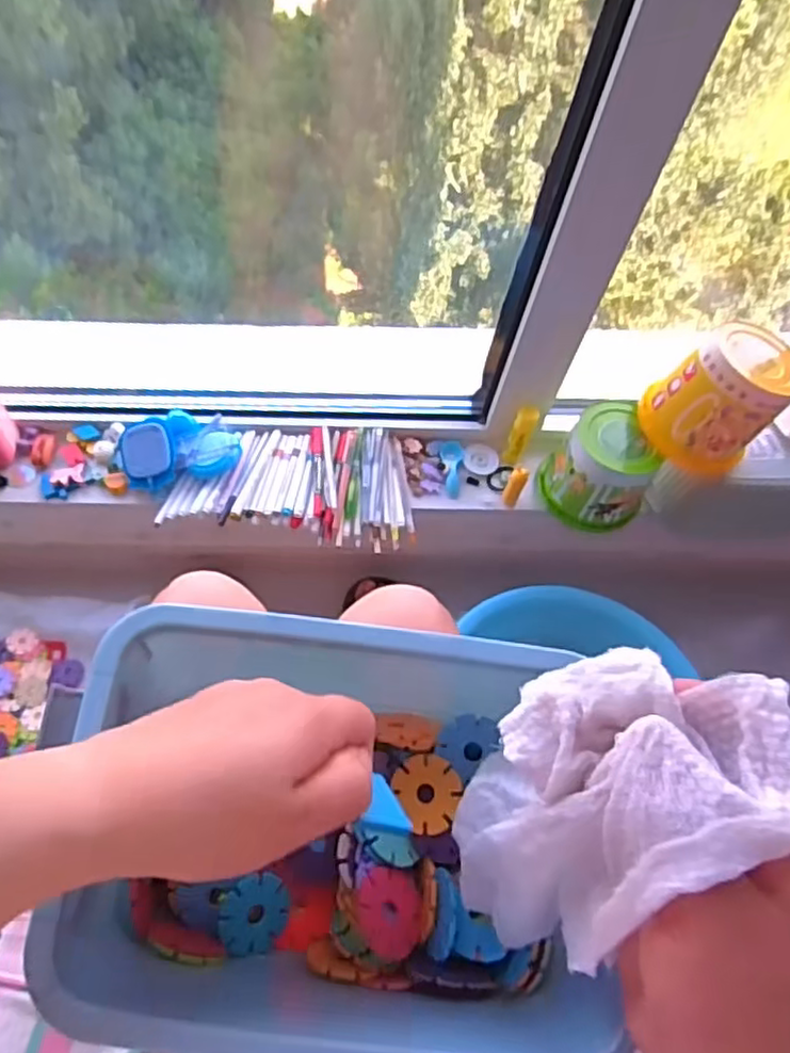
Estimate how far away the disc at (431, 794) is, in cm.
38.3
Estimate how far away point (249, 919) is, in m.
0.371
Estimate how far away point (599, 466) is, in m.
0.849
